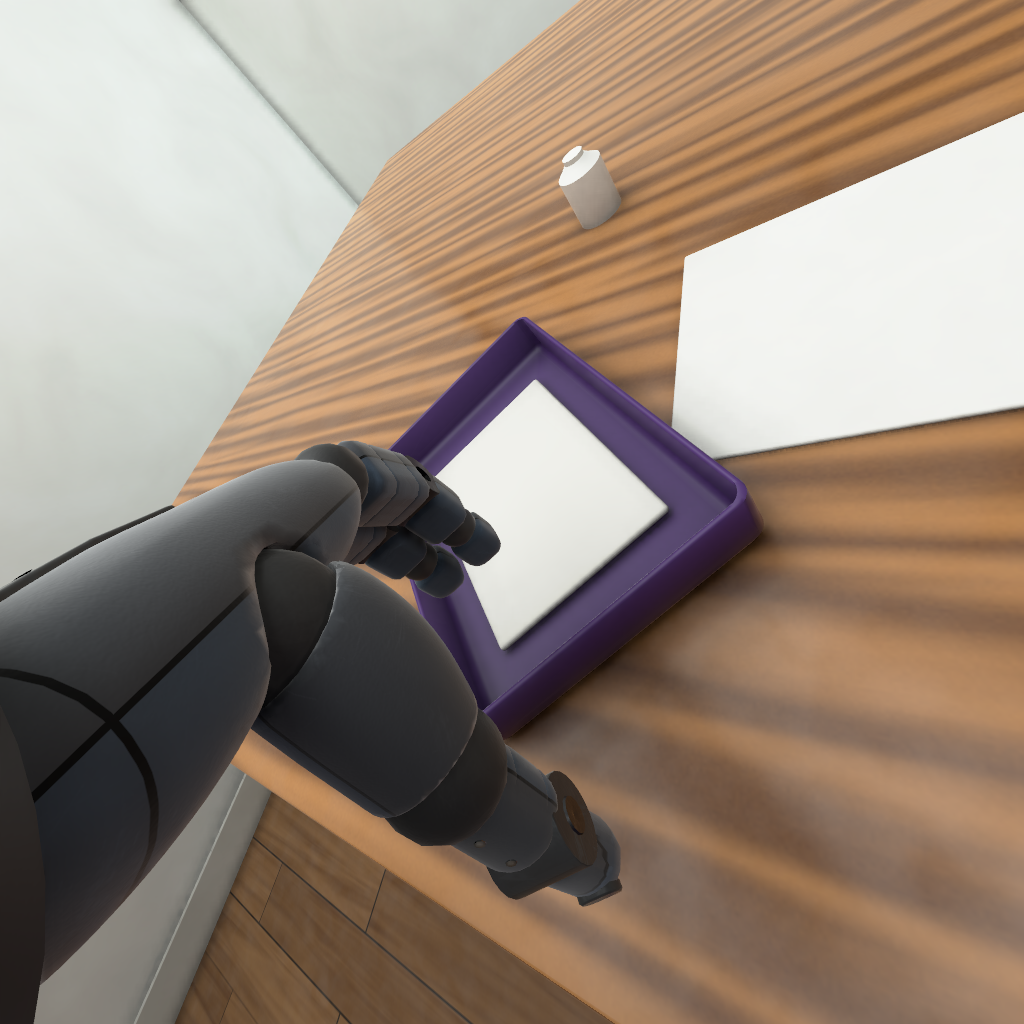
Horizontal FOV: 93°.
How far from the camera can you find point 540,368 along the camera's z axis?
333 mm

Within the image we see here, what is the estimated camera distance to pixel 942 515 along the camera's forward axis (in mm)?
162

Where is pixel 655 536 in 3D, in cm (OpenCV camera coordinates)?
(6.4, 1.1, 21.7)

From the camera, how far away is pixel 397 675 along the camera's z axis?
2.77 inches

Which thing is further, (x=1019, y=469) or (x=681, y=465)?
(x=681, y=465)

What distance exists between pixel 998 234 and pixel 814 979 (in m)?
0.272

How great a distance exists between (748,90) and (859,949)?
49.7 cm

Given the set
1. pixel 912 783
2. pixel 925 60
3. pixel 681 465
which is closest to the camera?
pixel 912 783

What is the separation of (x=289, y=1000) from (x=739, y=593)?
1466 millimetres

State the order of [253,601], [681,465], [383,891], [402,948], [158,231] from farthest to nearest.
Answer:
[158,231] > [383,891] > [402,948] > [681,465] > [253,601]

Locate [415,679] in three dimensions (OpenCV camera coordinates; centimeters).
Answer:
(-1.4, 2.5, 7.2)

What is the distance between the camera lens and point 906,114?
0.847 ft

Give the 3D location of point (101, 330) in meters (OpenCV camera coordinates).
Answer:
(-1.026, -0.454, 1.207)

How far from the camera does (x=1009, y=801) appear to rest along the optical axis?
124 mm

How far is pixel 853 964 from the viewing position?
0.415ft

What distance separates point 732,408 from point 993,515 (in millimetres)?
102

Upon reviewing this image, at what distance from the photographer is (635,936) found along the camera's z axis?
0.156m

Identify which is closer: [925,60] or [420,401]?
[925,60]

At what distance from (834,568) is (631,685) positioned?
0.087 meters

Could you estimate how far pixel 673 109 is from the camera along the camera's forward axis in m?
0.415

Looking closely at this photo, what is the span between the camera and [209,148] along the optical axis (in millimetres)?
1422

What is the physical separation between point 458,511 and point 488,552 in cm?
2.4

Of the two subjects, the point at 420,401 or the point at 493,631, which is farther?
the point at 420,401
